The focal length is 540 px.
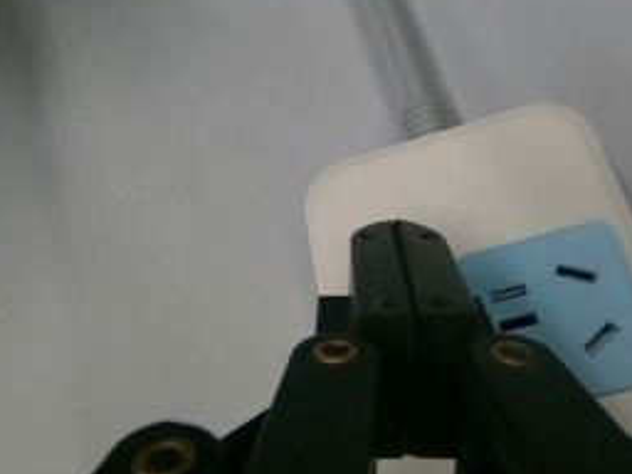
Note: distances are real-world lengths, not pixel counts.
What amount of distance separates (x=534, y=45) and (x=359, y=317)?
0.131 metres

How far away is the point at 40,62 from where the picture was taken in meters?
0.230

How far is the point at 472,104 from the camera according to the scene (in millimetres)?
163

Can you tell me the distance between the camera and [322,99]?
0.180 metres

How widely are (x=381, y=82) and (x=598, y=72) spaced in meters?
0.066

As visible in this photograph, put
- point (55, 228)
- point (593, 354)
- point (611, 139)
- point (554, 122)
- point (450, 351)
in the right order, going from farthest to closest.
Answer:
point (55, 228), point (611, 139), point (554, 122), point (593, 354), point (450, 351)

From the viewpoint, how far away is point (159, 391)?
16.0 centimetres

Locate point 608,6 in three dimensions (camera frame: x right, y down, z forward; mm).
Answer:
(92, -72, 161)

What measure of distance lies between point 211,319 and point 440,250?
0.310 ft

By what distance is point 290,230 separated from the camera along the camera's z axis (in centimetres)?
16.6

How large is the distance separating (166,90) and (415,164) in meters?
0.116

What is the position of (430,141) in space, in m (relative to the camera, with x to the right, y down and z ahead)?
(0.028, -0.023, 0.130)

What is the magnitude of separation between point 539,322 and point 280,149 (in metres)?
0.102

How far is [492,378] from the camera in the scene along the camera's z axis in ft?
0.211

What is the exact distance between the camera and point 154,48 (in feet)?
0.701

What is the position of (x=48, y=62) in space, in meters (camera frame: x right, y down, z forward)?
(-0.113, -0.074, 0.229)

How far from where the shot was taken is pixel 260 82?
191 mm

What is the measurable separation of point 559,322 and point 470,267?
0.068 ft

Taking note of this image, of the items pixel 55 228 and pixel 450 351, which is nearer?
pixel 450 351

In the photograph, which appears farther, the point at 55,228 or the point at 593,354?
the point at 55,228

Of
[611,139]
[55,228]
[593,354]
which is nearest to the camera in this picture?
[593,354]

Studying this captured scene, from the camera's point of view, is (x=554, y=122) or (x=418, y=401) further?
(x=554, y=122)

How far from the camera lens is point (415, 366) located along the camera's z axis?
7.4 cm
